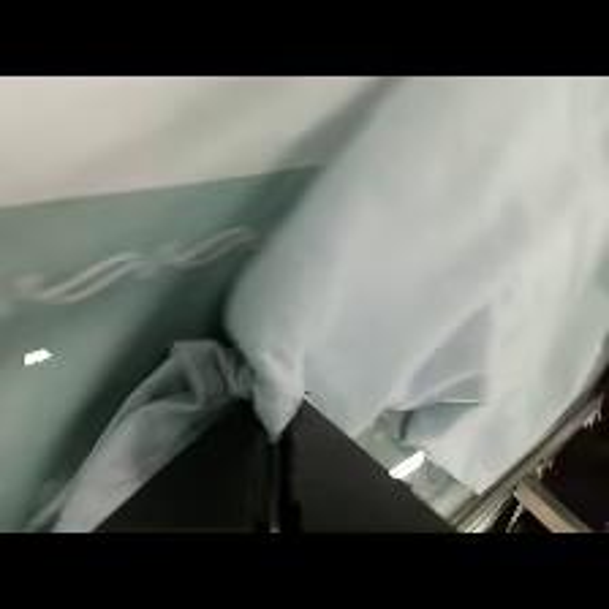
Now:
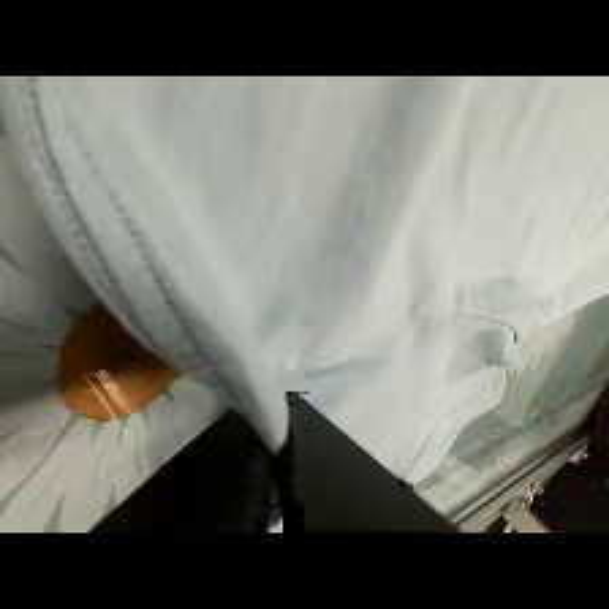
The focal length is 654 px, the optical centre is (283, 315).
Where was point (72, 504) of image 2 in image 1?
out of view
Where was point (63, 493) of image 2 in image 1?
out of view
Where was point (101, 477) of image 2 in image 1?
out of view
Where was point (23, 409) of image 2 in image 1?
out of view
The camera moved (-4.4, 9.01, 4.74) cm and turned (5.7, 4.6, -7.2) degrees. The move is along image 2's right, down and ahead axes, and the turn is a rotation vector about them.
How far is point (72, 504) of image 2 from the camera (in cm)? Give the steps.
Same point in image 1: out of view, so can't triangulate
Depth ≈ 16.7 cm
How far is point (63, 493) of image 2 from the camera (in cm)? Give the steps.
Same point in image 1: out of view, so can't triangulate
Depth ≈ 16.3 cm
